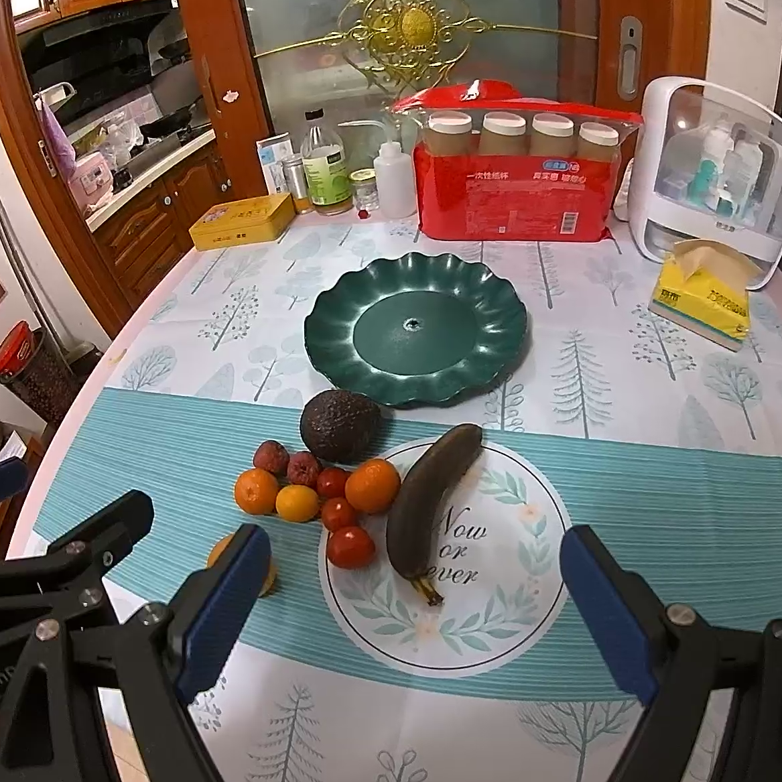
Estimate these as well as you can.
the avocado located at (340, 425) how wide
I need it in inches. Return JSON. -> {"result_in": 2.7}
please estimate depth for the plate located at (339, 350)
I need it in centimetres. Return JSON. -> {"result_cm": 42.9}
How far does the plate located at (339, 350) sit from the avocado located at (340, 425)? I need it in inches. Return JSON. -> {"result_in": 5.2}
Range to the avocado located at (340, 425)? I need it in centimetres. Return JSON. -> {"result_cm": 32.4}
